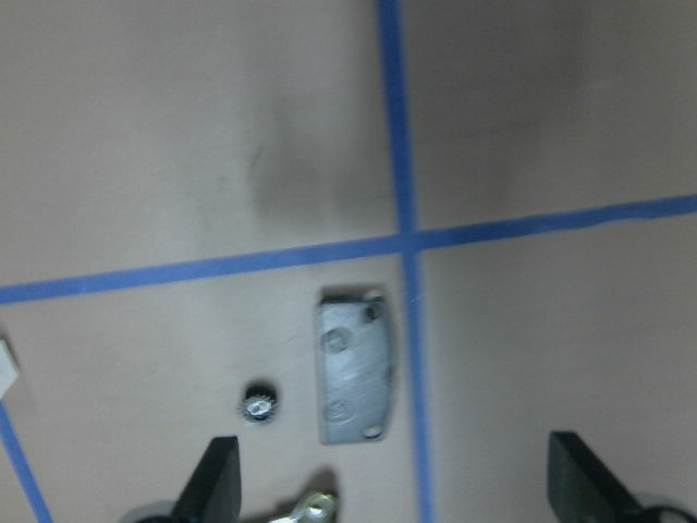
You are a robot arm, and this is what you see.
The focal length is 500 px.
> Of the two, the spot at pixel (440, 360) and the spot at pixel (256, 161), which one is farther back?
spot at pixel (440, 360)
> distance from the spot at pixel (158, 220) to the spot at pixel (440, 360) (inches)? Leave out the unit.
6.6
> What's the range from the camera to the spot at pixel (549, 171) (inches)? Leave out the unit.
9.8
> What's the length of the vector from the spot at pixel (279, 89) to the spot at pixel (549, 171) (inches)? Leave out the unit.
5.3
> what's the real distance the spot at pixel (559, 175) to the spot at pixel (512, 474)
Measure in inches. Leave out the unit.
7.3
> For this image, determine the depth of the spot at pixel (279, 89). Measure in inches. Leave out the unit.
9.1
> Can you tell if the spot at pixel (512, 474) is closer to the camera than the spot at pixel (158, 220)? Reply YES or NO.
NO
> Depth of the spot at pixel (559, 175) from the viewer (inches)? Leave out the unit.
9.8
